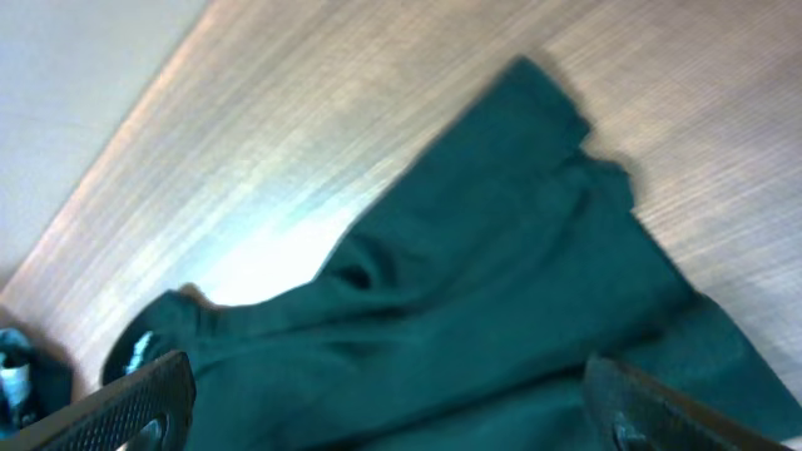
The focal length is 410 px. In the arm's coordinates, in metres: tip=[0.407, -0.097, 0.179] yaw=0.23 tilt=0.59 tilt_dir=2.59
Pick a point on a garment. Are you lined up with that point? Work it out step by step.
Garment: pixel (499, 276)
Where the gripper would land: (523, 272)
Error right in the image: about -0.015 m
Error up in the image: about -0.004 m
Image right, in the arm's axes = (cos(yaw), sin(yaw)) = (cos(0.23), sin(0.23)) = (0.974, 0.228)
Image up, in the arm's axes = (-sin(yaw), cos(yaw)) = (-0.228, 0.974)
Move = error right * image right + error up * image up = -0.015 * (0.974, 0.228) + (-0.004) * (-0.228, 0.974) = (-0.014, -0.007) m
Target = tip + move = (0.407, -0.097) + (-0.014, -0.007) = (0.393, -0.104) m
Distance to move = sqrt((-0.014)^2 + (-0.007)^2) = 0.016 m
Lined up (within 0.02 m)? 0.016 < 0.02, so yes
